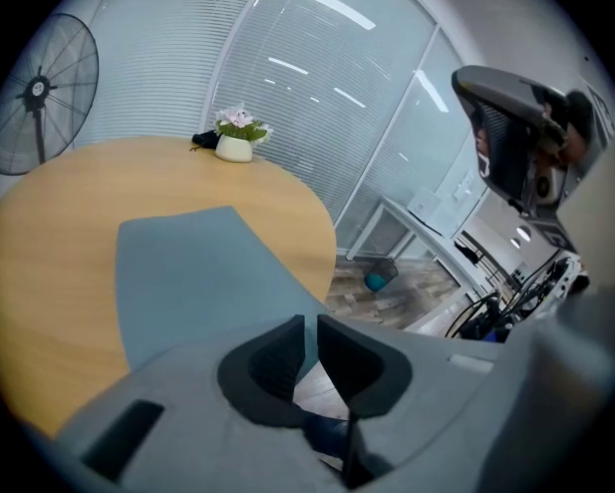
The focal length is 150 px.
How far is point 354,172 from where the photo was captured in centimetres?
102.9

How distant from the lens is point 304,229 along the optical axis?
0.895ft

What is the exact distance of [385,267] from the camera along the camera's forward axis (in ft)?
4.336

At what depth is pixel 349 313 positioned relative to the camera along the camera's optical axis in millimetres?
1055

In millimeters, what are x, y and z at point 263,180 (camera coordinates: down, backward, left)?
(-186, -393, 124)

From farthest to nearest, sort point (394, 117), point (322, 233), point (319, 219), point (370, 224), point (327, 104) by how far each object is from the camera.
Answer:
1. point (370, 224)
2. point (394, 117)
3. point (327, 104)
4. point (319, 219)
5. point (322, 233)

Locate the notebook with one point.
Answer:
[190,278]

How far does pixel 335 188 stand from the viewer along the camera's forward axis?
1.084 meters

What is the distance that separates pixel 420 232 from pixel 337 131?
0.872m

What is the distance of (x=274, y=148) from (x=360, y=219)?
0.964 meters

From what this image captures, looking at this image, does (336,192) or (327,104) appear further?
(336,192)

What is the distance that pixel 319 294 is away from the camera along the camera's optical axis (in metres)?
0.175

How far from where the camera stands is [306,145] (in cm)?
82.1

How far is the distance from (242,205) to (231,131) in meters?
0.343

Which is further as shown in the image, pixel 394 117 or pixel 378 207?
pixel 378 207

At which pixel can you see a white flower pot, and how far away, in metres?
(233,146), 0.399 metres

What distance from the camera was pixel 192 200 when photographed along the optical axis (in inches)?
8.10

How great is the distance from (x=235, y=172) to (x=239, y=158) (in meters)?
0.116

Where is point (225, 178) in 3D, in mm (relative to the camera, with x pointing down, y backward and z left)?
(-162, -316, 196)

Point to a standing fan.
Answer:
[37, 89]
